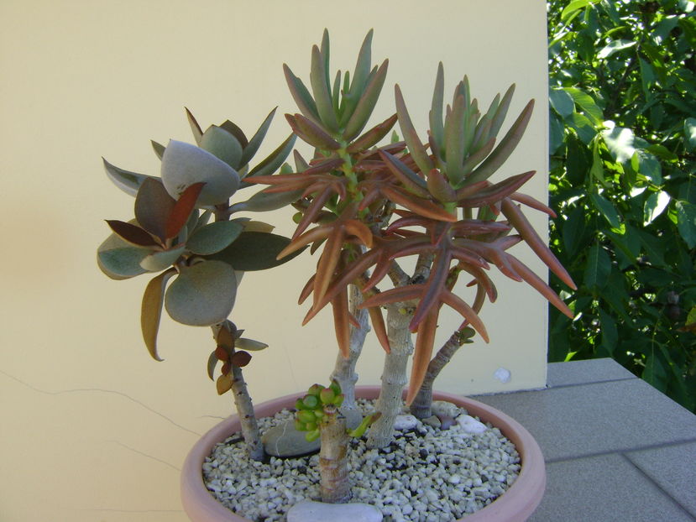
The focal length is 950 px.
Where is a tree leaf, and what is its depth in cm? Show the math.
Pixel: (255, 252)
Endpoints: (211, 257), (301, 249)
Apparent size = sqrt((301 - 211)**2 + (257 - 249)**2) = 90 px
True size ~ 7.6 cm
Distance from the camera = focal length * true size / apparent size = 950 * 7.6 / 90 = 80.2 cm
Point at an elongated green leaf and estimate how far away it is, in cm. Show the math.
Pixel: (154, 310)
Endpoints: (152, 357), (162, 272)
Apparent size = sqrt((162 - 152)**2 + (357 - 272)**2) = 86 px
True size ~ 6.9 cm
Distance from the camera = focal length * true size / apparent size = 950 * 6.9 / 86 = 76.2 cm
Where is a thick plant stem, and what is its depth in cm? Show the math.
Pixel: (393, 375)
Endpoints: (381, 446), (403, 308)
Apparent size = sqrt((403 - 381)**2 + (446 - 308)**2) = 140 px
True size ~ 13.1 cm
Distance from the camera = focal length * true size / apparent size = 950 * 13.1 / 140 = 88.9 cm
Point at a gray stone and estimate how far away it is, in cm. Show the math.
Pixel: (288, 441)
Endpoints: (261, 437), (320, 446)
Apparent size = sqrt((320 - 261)**2 + (446 - 437)**2) = 60 px
True size ~ 5.8 cm
Distance from the camera = focal length * true size / apparent size = 950 * 5.8 / 60 = 91.8 cm
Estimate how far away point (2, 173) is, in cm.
115.6
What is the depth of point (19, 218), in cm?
117.6
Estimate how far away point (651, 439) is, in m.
1.19
